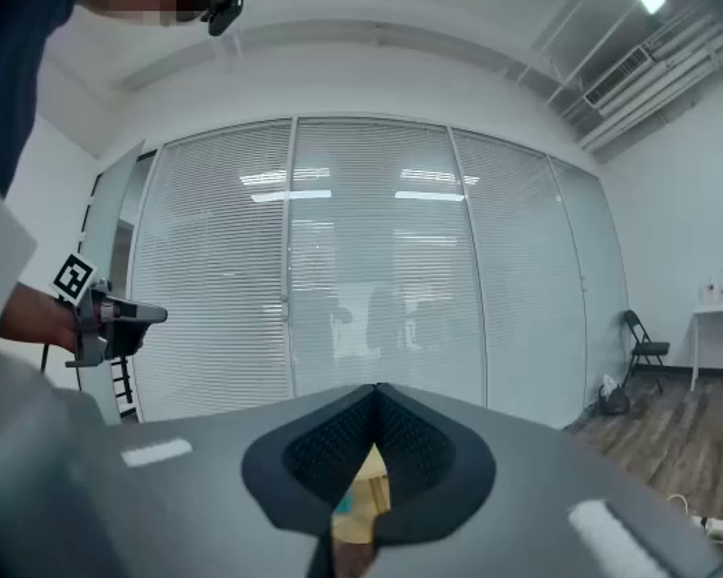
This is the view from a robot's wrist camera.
What distance is point column 405, row 98 from the camera at in centimetres? Just the number. 126
how far away is point column 541, row 202 from the camera in this shot
In centimetres, please. Just the number. 126
Range to point column 320, row 197 in centimetres? Just the number. 117
Distance of point column 444, row 147 from camera < 300 cm? Yes
